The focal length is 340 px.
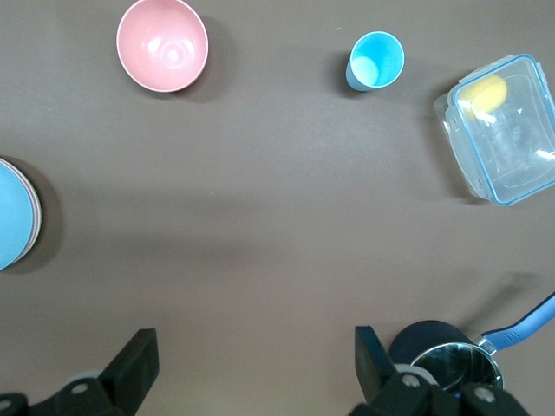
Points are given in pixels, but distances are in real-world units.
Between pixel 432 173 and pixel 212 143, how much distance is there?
37.9 cm

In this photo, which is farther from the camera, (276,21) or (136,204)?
(136,204)

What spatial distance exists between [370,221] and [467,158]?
18.2cm

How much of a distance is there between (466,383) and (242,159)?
1.778 feet

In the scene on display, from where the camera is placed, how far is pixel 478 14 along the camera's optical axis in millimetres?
540

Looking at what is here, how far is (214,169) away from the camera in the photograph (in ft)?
1.866

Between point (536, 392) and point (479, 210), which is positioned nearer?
point (479, 210)

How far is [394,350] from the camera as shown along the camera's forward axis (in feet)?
1.976

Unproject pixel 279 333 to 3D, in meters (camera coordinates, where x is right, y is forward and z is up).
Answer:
(0.000, 0.614, -0.227)

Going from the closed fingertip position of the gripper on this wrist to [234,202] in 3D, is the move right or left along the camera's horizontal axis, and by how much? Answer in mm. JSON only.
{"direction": "left", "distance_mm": 66}

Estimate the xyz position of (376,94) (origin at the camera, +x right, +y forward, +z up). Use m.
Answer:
(0.162, 0.556, 0.192)

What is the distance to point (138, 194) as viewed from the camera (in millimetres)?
573

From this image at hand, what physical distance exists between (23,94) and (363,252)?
630 millimetres

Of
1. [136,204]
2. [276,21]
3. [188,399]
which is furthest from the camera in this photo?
[188,399]

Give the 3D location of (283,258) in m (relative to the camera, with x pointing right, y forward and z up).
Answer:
(0.006, 0.592, -0.087)

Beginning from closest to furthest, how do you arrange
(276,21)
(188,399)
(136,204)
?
(276,21)
(136,204)
(188,399)

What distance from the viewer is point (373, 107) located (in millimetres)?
559

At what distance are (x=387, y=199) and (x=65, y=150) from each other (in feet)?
1.816

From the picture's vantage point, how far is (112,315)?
1.981 ft

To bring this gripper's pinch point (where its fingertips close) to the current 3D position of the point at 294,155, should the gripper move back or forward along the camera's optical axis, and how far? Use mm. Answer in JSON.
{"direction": "forward", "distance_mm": 404}

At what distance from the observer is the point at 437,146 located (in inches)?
22.43

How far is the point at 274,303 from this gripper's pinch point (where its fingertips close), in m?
0.455

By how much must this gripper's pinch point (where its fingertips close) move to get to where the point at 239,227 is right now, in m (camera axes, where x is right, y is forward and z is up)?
(-0.058, 0.419, 0.028)

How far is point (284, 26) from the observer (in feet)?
1.764

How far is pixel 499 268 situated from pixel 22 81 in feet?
2.888

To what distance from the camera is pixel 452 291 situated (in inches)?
23.95
